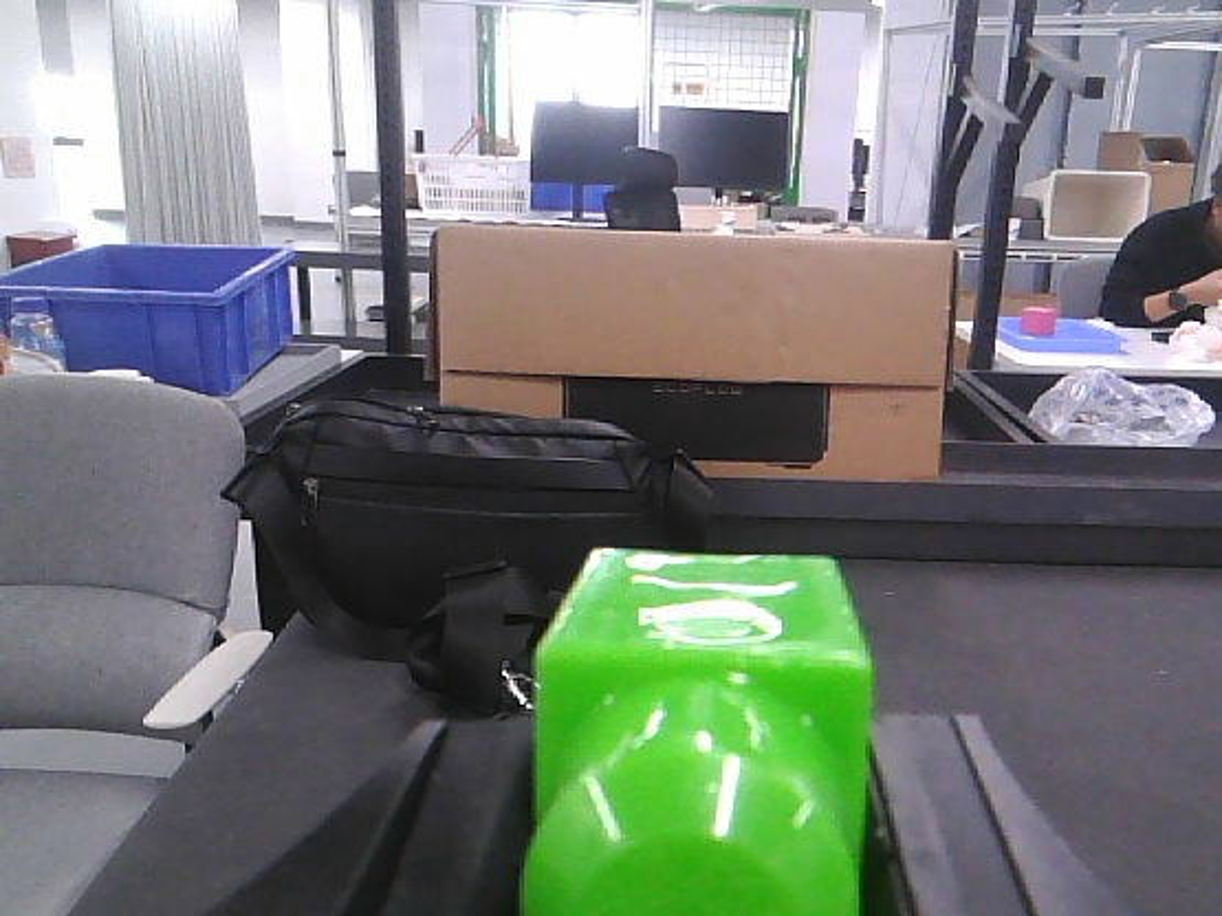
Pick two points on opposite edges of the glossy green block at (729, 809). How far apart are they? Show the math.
Real span ~ 2.7 cm
Opposite edges: (533, 800), (867, 816)
Span in the image = sqrt((867 - 533)**2 + (816 - 800)**2) = 334 px
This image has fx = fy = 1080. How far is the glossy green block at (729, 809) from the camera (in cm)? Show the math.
Distance = focal length * real span / span in the image = 1080 * 2.7 / 334 = 8.7 cm
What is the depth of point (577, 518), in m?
0.824
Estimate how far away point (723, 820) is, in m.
0.081
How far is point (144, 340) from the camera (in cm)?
151.4
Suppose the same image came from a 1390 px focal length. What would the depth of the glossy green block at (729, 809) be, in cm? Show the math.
Distance = focal length * real span / span in the image = 1390 * 2.7 / 334 = 11.2 cm
